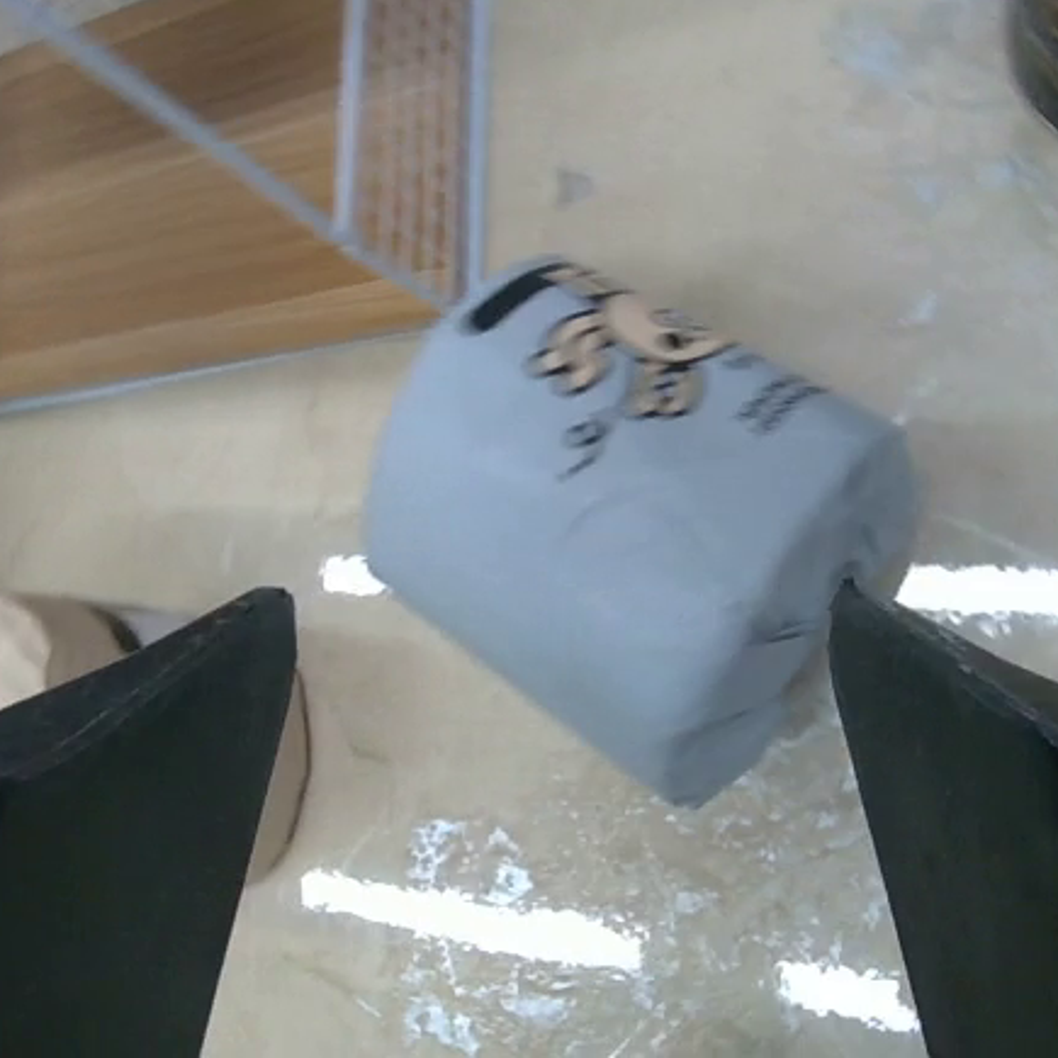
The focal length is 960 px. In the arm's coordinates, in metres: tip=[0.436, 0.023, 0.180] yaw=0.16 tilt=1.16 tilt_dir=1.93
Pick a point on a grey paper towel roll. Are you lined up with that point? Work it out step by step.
Grey paper towel roll: at (631, 509)
Going straight down, the gripper lands at: (688, 639)
Gap right in the picture ≈ -0.011 m
Gap up in the picture ≈ 0.029 m
Picture right, in the arm's axes = (cos(yaw), sin(yaw)) = (cos(0.16), sin(0.16)) = (0.987, 0.159)
Picture up, in the arm's axes = (-sin(yaw), cos(yaw)) = (-0.159, 0.987)
Move = gap right × picture right + gap up × picture up = -0.011 × (0.987, 0.159) + 0.029 × (-0.159, 0.987) = (-0.015, 0.027) m
New position = tip + move = (0.436, 0.023) + (-0.015, 0.027) = (0.421, 0.050) m
Distance to move = √((-0.015)² + 0.027²) = 0.031 m
Lined up (within 0.02 m)? 0.031 ≥ 0.02, so no
